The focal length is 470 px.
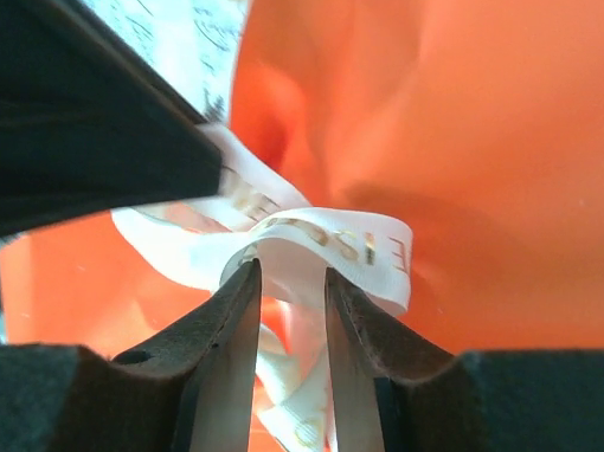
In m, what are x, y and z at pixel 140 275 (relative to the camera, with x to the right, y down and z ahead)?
(-0.071, 0.021, 0.203)

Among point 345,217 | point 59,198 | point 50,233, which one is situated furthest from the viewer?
point 50,233

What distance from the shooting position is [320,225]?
122 mm

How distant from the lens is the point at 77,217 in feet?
0.348

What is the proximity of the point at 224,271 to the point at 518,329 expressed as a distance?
0.090 meters

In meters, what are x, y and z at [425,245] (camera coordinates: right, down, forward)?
(0.040, 0.006, 0.149)

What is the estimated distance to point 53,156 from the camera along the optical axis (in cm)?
9.8

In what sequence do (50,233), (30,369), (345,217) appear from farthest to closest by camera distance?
(50,233), (345,217), (30,369)

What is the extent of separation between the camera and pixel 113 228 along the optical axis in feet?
0.649

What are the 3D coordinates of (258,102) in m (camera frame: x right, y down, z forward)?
(-0.016, -0.045, 0.169)

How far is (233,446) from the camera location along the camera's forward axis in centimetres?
9.0

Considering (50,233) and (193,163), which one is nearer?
(193,163)

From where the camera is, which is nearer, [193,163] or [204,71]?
[193,163]

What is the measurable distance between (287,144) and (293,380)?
0.081 meters

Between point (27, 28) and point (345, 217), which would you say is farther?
point (345, 217)

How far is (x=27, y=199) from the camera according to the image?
0.330ft

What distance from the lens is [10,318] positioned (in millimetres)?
203

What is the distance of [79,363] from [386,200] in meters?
0.124

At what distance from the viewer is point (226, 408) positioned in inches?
3.20

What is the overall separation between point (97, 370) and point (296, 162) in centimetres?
13.1

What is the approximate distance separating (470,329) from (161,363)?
0.105 metres

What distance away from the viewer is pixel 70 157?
101mm
